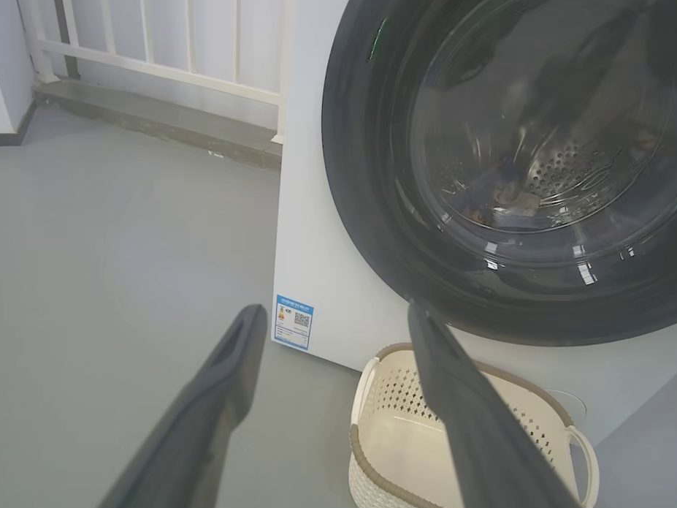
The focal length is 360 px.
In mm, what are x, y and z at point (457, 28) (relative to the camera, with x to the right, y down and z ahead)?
(119, -225, 357)

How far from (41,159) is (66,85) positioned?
576 mm

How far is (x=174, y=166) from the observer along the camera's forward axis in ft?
4.175

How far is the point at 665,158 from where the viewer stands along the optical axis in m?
0.342

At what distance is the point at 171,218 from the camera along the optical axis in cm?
100.4

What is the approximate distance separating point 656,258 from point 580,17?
0.836ft

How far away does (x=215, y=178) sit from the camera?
48.98 inches

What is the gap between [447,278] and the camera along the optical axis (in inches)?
17.79

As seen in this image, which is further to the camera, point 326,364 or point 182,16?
point 182,16

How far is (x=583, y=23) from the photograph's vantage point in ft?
1.050

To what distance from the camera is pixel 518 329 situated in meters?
0.442

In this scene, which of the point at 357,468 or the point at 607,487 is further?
the point at 607,487

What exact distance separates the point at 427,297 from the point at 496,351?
0.160 meters

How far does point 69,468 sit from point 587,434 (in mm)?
772

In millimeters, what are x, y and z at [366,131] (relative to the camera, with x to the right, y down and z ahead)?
(32, -137, 409)

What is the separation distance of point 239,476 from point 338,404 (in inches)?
7.47

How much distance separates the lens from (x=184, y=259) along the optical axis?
0.865 m

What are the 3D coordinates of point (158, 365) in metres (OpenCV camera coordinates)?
(-0.308, 0.193, 0.607)

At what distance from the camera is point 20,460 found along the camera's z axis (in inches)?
17.63

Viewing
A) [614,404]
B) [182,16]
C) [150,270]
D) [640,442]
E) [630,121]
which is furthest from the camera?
[182,16]

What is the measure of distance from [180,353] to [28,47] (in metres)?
1.611

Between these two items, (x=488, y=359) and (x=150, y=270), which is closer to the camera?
(x=488, y=359)

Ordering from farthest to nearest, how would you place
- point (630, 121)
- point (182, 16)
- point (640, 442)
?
point (182, 16), point (640, 442), point (630, 121)
